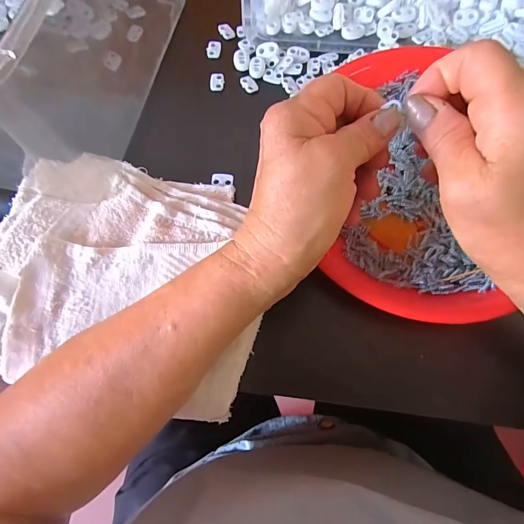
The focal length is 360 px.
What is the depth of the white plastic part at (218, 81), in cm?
34.1
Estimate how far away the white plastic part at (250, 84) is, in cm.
33.8
